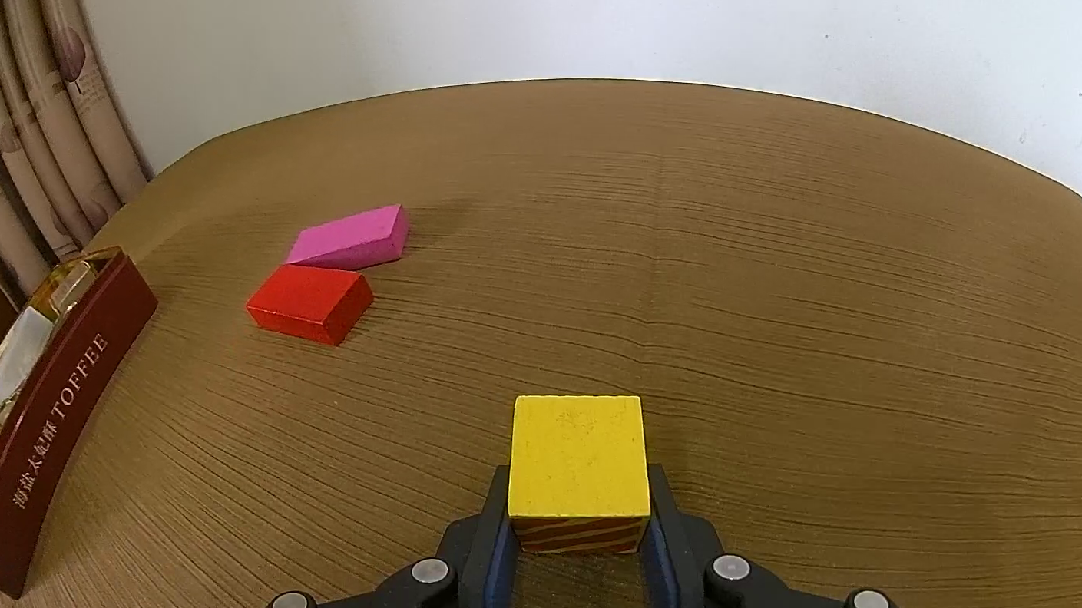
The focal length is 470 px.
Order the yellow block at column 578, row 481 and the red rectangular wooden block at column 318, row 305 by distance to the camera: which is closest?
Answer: the yellow block
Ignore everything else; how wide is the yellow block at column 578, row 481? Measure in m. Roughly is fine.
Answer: 0.03 metres
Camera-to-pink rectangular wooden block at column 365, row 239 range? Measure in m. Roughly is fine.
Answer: 0.21 metres
